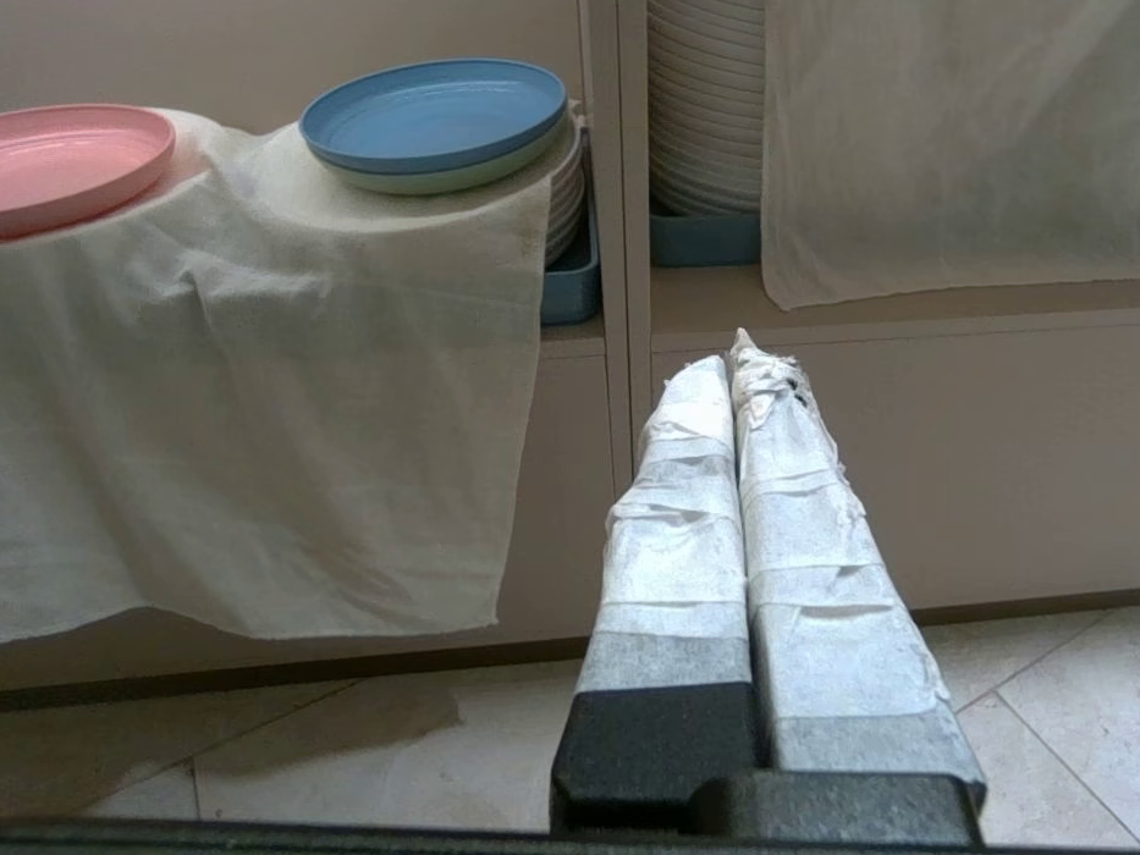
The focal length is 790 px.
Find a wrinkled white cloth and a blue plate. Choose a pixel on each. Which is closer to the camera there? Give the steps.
Wrinkled white cloth: pixel (208, 380), depth: about 51.7 cm
Blue plate: pixel (431, 117), depth: about 60.4 cm
Comparison: 51.7 < 60.4
Closer to the camera: wrinkled white cloth
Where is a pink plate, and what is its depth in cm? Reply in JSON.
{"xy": [7, 175], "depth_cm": 55.2}
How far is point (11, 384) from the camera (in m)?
0.494
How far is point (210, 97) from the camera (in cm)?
72.6
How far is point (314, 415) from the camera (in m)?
0.535
